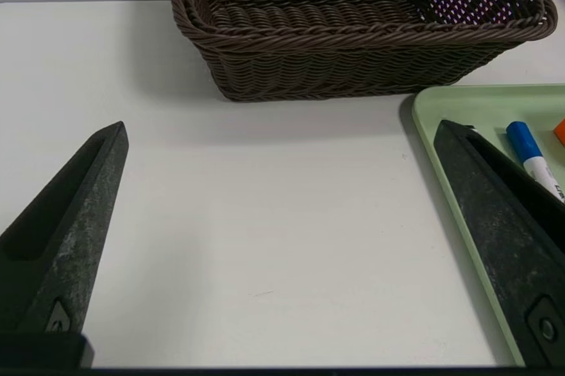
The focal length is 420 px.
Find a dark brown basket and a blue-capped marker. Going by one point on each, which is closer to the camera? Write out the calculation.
Dark brown basket: pixel (337, 5), depth ≈ 45.7 cm
Blue-capped marker: pixel (525, 147), depth ≈ 33.9 cm
Depths: 33.9 < 45.7
Answer: blue-capped marker
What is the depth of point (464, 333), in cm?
26.4
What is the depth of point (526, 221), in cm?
8.0
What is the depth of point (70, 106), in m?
0.367
